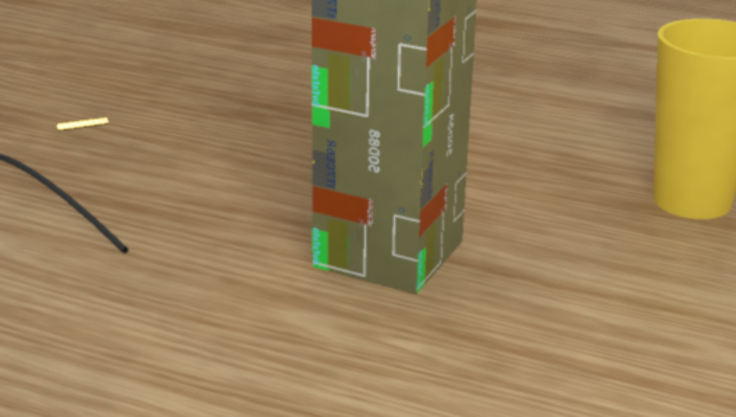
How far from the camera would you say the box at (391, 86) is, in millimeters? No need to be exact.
Estimated at 665 millimeters.
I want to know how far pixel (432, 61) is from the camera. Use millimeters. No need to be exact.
The depth is 658 millimeters.
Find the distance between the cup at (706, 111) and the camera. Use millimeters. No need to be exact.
763 millimeters, roughly.
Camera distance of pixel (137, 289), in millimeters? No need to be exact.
The camera is 716 millimeters from pixel (137, 289).
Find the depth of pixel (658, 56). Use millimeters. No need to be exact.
Depth: 779 millimeters.
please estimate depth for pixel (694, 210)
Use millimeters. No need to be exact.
I'd estimate 801 millimeters.
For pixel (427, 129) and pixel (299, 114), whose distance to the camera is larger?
Pixel (299, 114) is the more distant one.
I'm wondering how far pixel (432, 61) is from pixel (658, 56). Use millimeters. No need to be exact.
I'd say 190 millimeters.
